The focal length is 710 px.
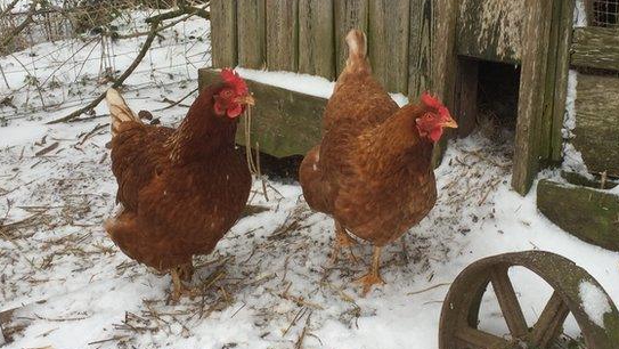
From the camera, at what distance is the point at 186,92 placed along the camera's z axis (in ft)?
21.0

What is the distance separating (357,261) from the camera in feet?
12.1

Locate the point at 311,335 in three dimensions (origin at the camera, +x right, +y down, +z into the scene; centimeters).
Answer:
(1, 70, 311)

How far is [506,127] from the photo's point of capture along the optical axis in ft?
14.6

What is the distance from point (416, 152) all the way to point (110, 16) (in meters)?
4.60

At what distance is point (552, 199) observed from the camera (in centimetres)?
342

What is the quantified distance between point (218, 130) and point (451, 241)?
1.34 metres

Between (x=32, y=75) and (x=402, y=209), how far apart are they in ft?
16.4

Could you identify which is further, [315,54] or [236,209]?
[315,54]

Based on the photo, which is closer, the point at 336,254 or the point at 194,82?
the point at 336,254

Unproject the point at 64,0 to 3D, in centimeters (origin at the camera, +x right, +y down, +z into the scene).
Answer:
(-254, -181, 738)

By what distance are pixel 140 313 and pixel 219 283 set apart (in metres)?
0.42

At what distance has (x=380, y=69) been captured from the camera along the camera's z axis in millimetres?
4292

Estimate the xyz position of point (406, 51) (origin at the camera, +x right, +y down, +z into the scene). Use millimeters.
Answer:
(570, -720, 4121)

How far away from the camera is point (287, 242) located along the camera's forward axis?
398 cm

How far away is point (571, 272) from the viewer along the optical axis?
96.4 inches

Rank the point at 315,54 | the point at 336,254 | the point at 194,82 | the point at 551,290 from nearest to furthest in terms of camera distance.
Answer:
the point at 551,290, the point at 336,254, the point at 315,54, the point at 194,82

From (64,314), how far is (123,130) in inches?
36.6

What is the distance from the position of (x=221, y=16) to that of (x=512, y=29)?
233 centimetres

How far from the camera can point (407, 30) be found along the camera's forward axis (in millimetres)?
4074

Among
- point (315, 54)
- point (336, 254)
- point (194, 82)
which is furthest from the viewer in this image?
point (194, 82)

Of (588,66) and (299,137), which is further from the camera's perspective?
(299,137)

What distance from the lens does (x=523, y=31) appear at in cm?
349
